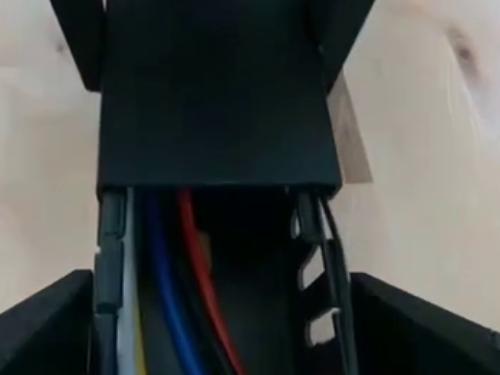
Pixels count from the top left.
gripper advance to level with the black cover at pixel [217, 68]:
0.6 inches.
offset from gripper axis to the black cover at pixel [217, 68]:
0.1 inches to the left, then 2.0 inches up.
